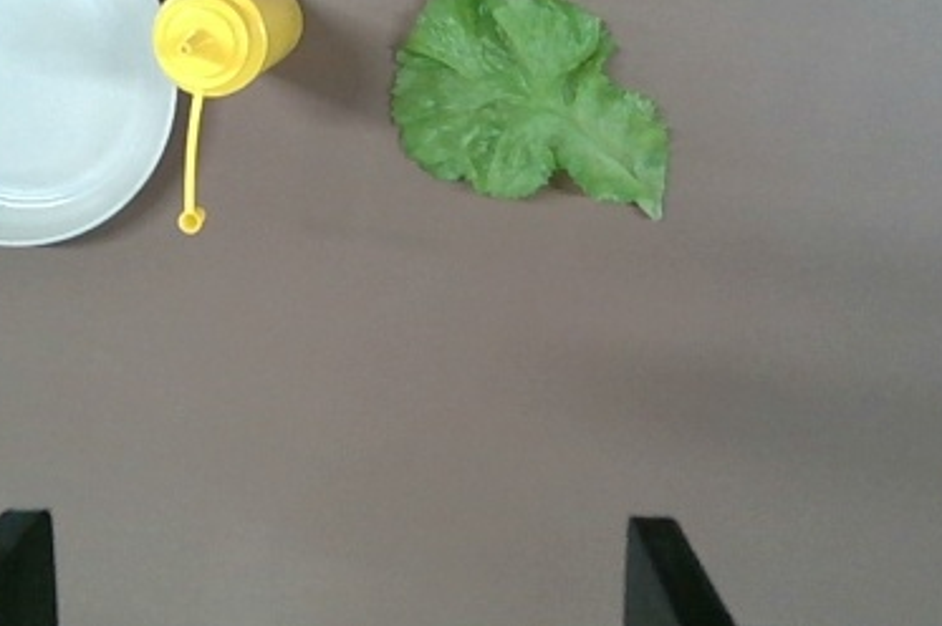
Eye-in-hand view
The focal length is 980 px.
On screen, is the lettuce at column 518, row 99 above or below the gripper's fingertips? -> In the camera image, the lettuce at column 518, row 99 is above the gripper's fingertips.
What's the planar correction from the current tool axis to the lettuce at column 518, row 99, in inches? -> You'd move 2.8 in right and 2.5 in up.
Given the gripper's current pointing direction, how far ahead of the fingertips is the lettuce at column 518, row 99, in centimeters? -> 37.4 cm or so.
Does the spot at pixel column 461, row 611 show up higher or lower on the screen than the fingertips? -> The spot at pixel column 461, row 611 is lower in the 2D image.
